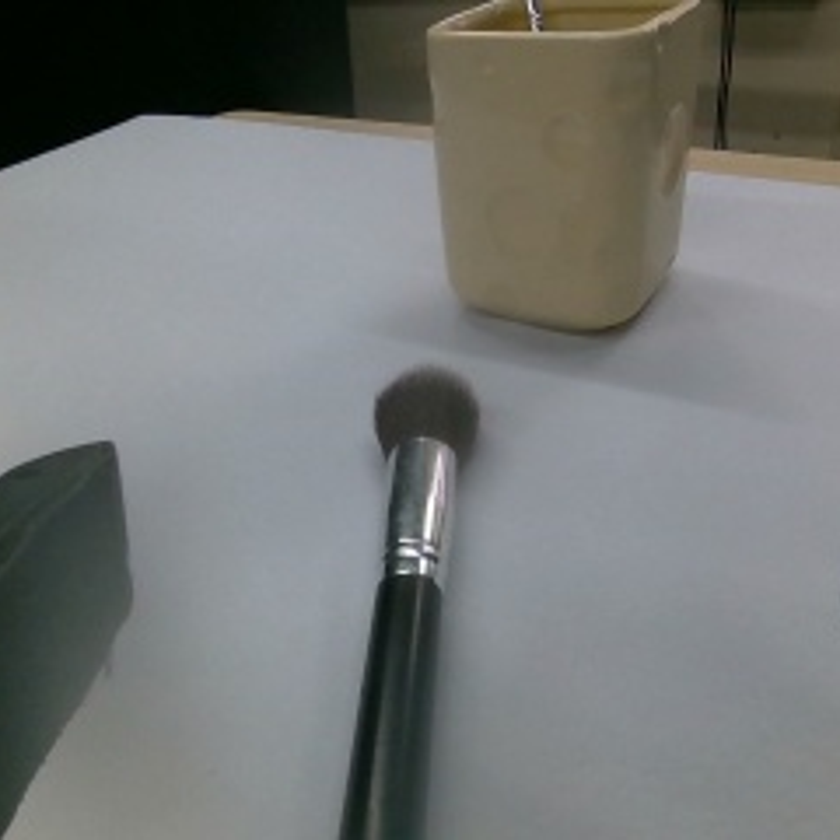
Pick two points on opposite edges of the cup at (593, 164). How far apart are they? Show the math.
Real span ≈ 9.1 cm
Endpoints: (439, 164), (684, 164)
Apparent span = 684 − 439 = 245 px
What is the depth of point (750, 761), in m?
0.156
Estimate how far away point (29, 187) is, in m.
0.542
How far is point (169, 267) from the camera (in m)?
0.395
